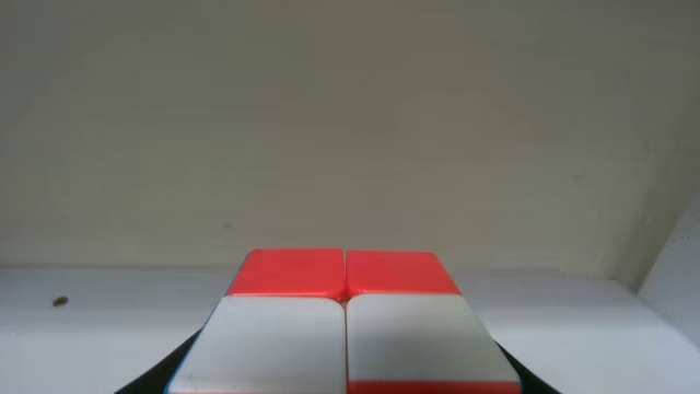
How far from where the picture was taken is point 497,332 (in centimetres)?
26.6

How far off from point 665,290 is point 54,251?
0.520m

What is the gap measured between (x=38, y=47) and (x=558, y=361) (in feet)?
1.367

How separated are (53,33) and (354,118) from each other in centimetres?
21.3

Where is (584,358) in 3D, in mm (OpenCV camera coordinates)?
(168, 112, 252)

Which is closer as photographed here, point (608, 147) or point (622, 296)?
point (608, 147)

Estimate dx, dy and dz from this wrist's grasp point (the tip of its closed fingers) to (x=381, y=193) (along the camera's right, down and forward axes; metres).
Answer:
(0.027, -0.036, 0.200)

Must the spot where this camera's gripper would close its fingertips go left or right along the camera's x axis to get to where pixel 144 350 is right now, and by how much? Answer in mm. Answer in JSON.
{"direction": "left", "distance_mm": 127}

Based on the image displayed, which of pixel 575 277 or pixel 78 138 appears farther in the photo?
pixel 575 277

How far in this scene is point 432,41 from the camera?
10.21 inches

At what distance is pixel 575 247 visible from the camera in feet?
1.097

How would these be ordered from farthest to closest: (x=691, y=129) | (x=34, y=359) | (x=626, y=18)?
(x=691, y=129)
(x=626, y=18)
(x=34, y=359)

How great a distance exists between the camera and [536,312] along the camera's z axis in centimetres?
29.2

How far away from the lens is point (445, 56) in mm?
264

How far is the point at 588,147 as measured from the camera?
0.299 metres

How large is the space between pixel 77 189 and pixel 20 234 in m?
0.064

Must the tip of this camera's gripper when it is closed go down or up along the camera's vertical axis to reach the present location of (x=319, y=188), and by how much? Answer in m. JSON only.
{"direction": "up", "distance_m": 0.040}

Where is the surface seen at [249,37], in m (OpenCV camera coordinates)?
(-0.068, -0.113, 0.249)

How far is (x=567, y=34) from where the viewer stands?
0.867 feet

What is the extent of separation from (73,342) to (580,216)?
0.403m

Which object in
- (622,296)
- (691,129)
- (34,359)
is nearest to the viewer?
(34,359)

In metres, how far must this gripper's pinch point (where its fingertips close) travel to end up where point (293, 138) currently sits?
0.199

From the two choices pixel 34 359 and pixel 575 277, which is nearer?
pixel 34 359

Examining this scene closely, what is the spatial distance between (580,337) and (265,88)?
30.3 centimetres

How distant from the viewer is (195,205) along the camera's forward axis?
291 millimetres

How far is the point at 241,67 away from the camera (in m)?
0.256

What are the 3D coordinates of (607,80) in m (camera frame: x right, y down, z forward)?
(0.204, -0.094, 0.279)
